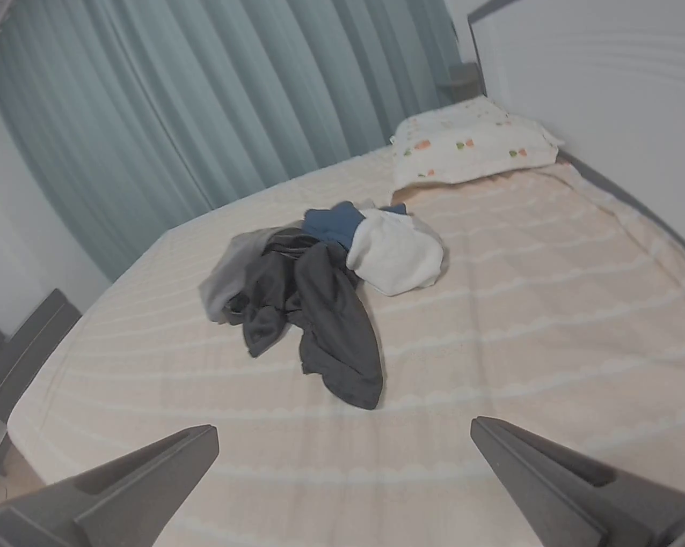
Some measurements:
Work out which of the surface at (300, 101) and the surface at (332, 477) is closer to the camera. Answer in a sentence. Of the surface at (300, 101) and the surface at (332, 477), nearest the camera position is the surface at (332, 477).
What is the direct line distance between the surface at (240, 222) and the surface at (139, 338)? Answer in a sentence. The distance separating the surface at (240, 222) and the surface at (139, 338) is roughly 59.0 centimeters.
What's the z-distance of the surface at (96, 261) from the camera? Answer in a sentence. The surface at (96, 261) lies at roughly 219.1 centimeters from the camera.
